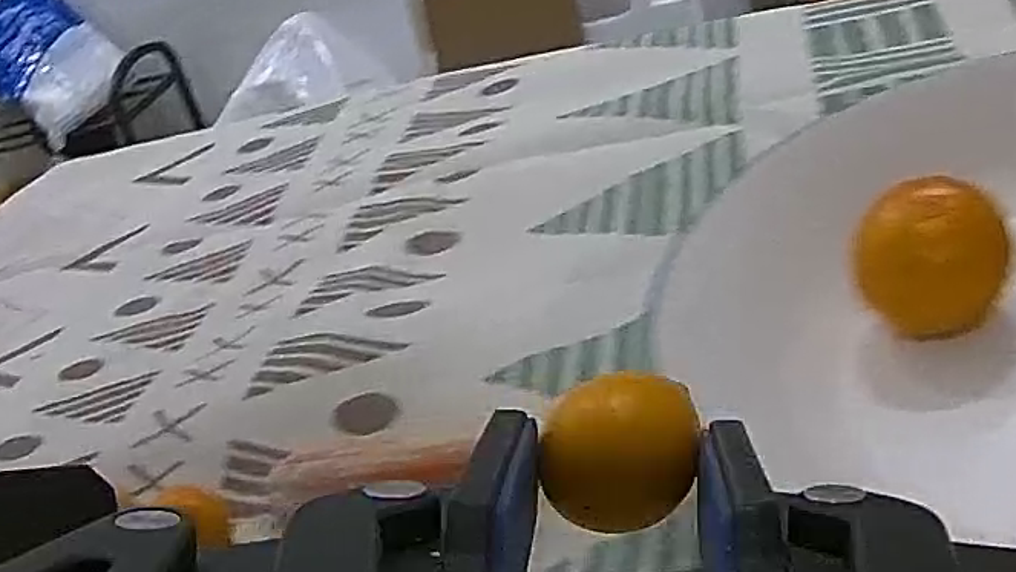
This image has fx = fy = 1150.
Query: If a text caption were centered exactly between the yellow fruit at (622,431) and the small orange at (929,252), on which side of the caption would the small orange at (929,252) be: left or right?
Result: right
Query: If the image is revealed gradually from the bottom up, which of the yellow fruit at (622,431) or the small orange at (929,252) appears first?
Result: the yellow fruit
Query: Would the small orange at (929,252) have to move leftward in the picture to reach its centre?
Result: yes
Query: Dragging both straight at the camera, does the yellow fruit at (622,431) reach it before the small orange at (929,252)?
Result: yes
